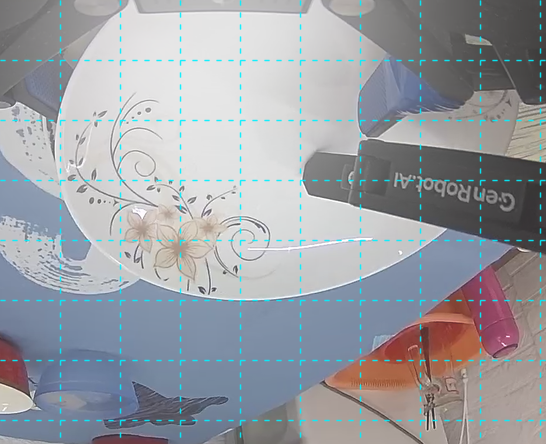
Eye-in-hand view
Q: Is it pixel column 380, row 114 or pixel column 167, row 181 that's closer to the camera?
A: pixel column 380, row 114
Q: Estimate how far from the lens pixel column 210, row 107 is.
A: approx. 148 mm
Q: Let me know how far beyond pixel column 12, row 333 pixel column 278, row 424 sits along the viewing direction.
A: approx. 448 mm
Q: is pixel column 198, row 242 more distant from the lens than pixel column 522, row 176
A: yes
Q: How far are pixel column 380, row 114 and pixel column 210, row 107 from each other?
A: approx. 61 mm
